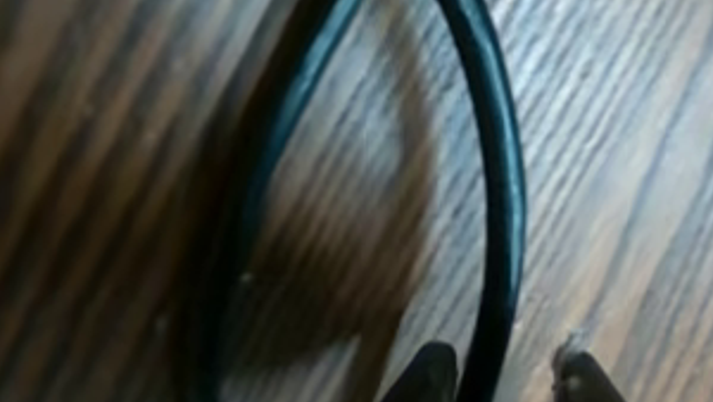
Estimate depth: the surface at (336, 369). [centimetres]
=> 10.8
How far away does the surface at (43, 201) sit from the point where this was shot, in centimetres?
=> 8.3
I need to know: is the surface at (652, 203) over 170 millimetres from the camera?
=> No
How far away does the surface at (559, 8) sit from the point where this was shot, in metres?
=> 0.094
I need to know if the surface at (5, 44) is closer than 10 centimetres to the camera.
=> Yes
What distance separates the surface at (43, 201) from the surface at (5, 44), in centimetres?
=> 1.6
